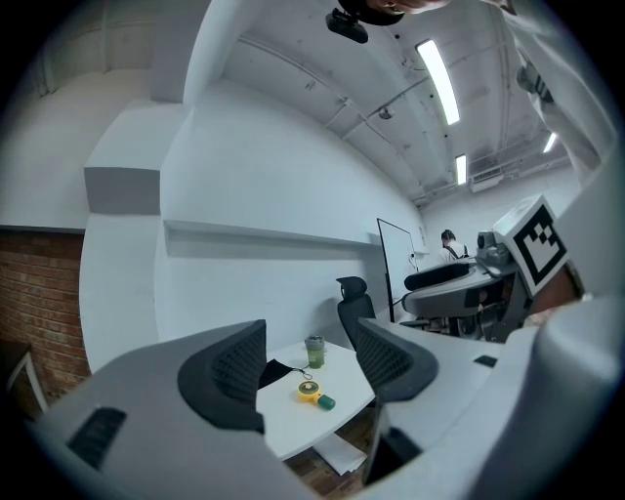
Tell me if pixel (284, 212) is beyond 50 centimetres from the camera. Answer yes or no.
yes
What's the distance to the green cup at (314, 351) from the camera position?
around 56.8 centimetres
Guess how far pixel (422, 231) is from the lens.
around 368.9 centimetres
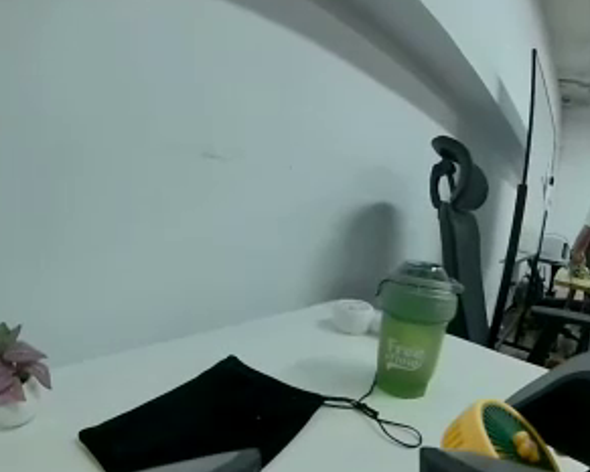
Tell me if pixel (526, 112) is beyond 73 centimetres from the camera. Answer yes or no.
yes
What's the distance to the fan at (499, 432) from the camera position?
around 12.7 centimetres
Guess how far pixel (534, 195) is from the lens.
around 118.7 centimetres
